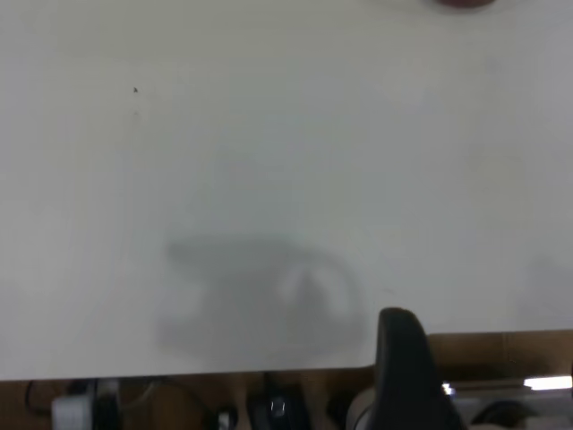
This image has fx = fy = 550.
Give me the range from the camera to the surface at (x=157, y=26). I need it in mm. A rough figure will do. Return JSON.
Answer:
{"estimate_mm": 460}
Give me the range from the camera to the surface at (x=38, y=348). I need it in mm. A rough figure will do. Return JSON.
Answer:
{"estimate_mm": 444}
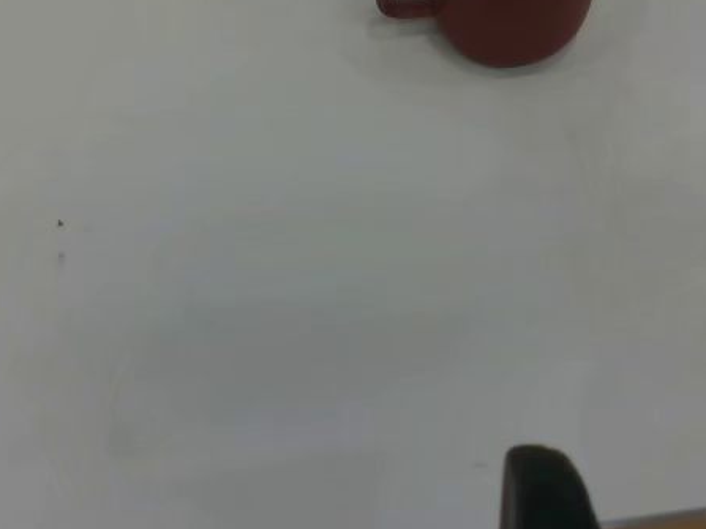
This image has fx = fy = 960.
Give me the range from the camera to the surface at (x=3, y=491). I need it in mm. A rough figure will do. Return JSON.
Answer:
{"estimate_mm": 474}
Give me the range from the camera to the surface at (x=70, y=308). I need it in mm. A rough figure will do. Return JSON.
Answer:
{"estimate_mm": 518}
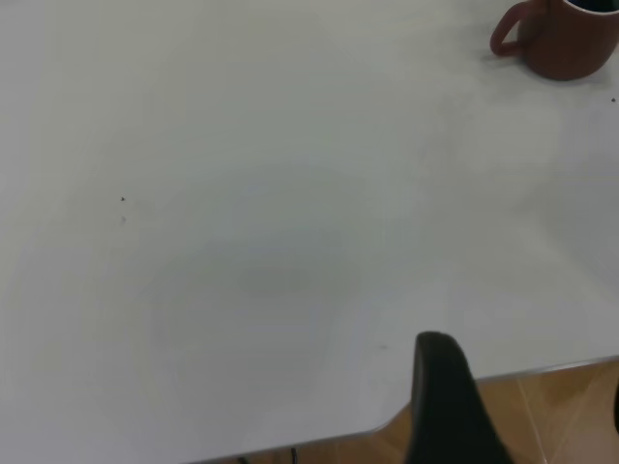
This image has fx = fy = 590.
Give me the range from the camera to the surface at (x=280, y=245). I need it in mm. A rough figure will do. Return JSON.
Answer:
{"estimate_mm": 517}
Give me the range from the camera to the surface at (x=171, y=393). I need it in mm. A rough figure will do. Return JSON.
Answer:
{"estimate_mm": 461}
